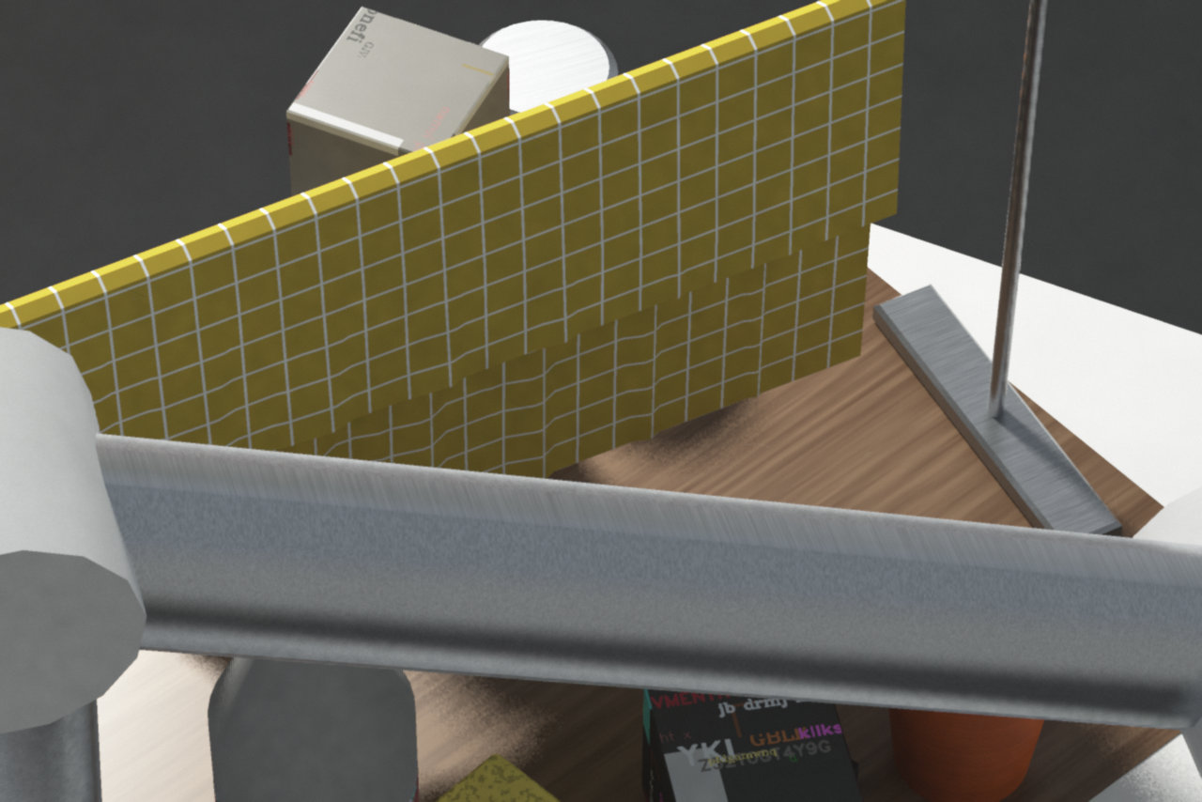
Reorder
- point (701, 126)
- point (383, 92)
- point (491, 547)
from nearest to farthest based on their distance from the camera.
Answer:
1. point (491, 547)
2. point (701, 126)
3. point (383, 92)

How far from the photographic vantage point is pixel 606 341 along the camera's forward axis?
1.852 meters

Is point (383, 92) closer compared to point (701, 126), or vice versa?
point (701, 126)

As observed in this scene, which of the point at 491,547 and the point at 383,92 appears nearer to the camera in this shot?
the point at 491,547

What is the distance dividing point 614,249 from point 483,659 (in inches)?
22.40

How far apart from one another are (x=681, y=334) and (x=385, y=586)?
681 mm

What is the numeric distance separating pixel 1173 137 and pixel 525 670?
6.955 feet

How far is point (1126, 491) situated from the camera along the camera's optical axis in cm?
199.1

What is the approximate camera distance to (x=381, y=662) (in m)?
1.219

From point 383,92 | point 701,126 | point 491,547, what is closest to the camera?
point 491,547

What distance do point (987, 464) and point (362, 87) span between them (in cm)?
33.0

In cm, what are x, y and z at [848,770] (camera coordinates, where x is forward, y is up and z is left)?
(180.7, -14.6, -9.7)

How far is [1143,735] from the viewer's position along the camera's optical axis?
190.3 centimetres

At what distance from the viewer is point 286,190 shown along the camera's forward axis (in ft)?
10.683

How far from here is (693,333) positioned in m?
1.875

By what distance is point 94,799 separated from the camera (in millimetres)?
1248

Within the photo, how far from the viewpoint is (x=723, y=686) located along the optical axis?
1.268 meters

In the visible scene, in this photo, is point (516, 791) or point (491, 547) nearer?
point (491, 547)

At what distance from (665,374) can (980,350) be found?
0.202m

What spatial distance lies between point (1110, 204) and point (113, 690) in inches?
58.06

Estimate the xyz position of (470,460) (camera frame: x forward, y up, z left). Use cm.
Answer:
(186.5, -2.4, 5.3)

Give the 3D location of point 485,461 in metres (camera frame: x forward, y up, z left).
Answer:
(1.870, -0.025, 0.047)

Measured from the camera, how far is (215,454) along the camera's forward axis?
47.03 inches
